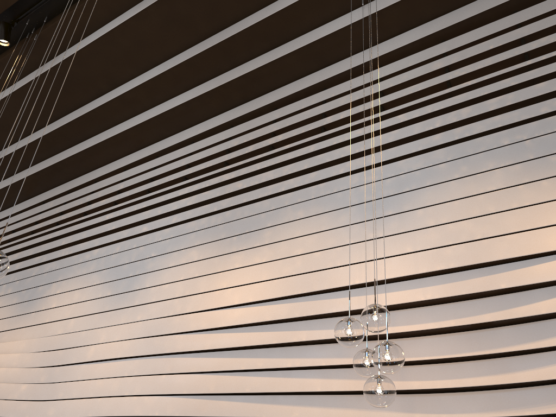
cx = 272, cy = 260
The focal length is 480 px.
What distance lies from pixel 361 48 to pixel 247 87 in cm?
129

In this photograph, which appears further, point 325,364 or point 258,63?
point 258,63

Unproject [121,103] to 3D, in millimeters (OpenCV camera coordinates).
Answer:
(-1835, -1912, 5836)

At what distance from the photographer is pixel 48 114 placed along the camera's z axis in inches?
251

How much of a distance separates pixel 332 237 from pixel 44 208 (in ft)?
16.8

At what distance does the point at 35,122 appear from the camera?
21.4ft

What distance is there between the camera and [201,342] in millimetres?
4166

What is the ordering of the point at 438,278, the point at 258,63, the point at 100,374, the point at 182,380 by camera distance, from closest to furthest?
the point at 438,278 < the point at 182,380 < the point at 100,374 < the point at 258,63

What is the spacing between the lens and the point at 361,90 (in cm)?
457

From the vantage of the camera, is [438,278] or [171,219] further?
[171,219]

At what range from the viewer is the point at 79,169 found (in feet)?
22.2

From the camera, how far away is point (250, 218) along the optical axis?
449cm

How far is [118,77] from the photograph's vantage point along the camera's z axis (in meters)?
5.72

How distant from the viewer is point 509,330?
3.05 meters

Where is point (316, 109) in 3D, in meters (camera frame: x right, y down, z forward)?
(0.45, -1.51, 4.80)

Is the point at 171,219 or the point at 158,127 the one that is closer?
the point at 171,219

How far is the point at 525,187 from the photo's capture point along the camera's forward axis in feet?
10.5

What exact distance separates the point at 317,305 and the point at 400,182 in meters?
1.17

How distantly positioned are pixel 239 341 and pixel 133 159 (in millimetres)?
3391

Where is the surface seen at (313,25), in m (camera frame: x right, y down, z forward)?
(0.40, -2.31, 4.70)

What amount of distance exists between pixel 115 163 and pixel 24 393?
3.13m

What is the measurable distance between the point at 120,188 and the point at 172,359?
2850 millimetres

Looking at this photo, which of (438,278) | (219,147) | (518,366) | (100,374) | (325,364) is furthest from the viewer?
(219,147)
